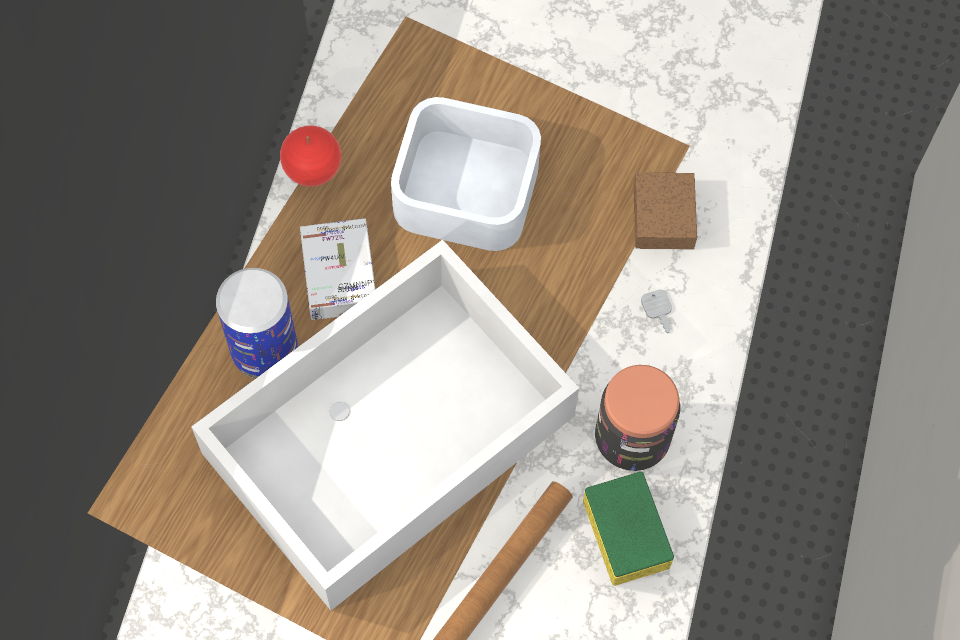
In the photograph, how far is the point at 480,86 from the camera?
188.8 centimetres

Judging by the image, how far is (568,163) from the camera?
1.853 meters

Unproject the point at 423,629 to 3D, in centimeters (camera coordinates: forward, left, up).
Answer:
(165.7, 5.2, -28.5)

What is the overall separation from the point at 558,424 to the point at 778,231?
1.225 meters

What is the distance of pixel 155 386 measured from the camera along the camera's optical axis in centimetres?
255.6

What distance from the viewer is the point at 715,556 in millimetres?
2642

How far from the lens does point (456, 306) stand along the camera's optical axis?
1784 millimetres

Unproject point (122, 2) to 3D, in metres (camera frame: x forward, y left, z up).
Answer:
(2.024, 0.403, 0.358)

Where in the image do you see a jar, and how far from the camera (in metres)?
(637, 417), 1.632 metres

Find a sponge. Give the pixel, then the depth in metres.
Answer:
(628, 528), 1.660 metres

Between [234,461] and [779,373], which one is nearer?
[234,461]

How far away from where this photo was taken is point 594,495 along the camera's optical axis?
167.2 cm

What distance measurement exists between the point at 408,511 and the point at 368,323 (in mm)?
206

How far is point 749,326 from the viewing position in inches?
70.17

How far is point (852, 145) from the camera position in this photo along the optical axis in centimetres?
291.9

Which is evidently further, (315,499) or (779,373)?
(779,373)

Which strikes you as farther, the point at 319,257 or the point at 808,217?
the point at 808,217

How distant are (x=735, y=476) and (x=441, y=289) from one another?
102.9 cm

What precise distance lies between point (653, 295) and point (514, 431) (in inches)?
9.26
